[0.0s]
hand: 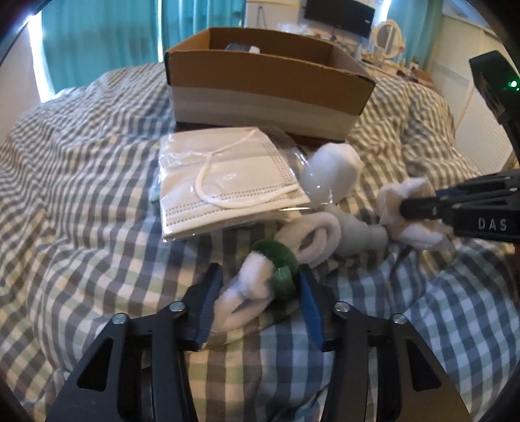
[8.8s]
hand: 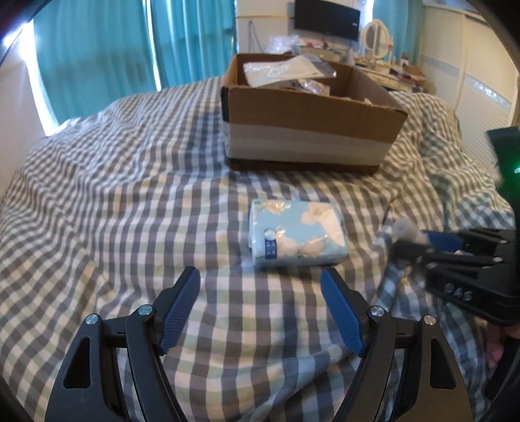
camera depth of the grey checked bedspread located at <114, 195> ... 19.0 cm
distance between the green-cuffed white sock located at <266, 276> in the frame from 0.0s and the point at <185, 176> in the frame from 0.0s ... 7.5 cm
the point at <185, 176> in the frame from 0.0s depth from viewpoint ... 11.6 cm
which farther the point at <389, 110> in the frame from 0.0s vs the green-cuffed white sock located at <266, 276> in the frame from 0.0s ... the point at <389, 110> in the frame from 0.0s
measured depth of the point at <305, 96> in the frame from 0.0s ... 17.0 cm
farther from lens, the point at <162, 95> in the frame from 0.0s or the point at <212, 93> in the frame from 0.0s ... the point at <162, 95> in the frame from 0.0s
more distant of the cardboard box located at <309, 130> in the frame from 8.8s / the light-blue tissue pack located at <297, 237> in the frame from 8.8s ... the cardboard box
